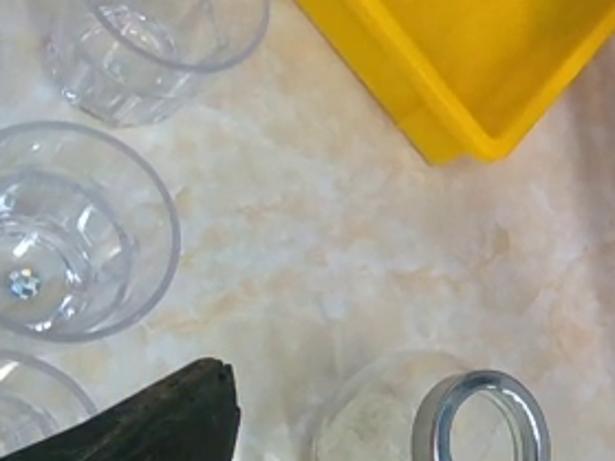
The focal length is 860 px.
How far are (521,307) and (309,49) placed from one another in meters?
0.207

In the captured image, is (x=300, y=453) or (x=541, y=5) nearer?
(x=300, y=453)

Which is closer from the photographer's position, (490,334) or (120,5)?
(120,5)

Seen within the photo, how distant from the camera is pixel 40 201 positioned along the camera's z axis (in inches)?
16.46

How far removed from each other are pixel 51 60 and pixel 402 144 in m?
0.202

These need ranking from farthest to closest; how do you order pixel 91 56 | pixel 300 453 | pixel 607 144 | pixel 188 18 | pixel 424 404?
1. pixel 607 144
2. pixel 188 18
3. pixel 300 453
4. pixel 91 56
5. pixel 424 404

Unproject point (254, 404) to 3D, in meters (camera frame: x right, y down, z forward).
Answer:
(-0.025, 0.088, 0.442)

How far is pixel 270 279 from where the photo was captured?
18.35 inches

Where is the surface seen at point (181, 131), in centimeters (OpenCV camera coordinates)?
(-6.3, -5.1, 46.9)

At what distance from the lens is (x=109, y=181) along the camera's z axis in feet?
1.410

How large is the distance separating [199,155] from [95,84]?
0.069 m

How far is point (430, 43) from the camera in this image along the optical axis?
1.859ft

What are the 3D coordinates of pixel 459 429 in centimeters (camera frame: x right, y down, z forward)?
(6.6, 8.7, 36.9)

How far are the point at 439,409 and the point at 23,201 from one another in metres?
0.208

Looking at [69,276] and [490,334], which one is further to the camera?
[490,334]

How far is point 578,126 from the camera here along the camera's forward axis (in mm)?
615

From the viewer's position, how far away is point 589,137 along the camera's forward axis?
619mm

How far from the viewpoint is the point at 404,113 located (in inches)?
20.29

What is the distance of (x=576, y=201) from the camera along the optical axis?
591mm

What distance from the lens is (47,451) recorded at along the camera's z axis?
10.7 centimetres

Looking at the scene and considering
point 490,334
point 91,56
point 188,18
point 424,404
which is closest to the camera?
point 424,404

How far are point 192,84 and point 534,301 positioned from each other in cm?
26.8

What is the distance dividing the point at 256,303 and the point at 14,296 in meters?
0.116
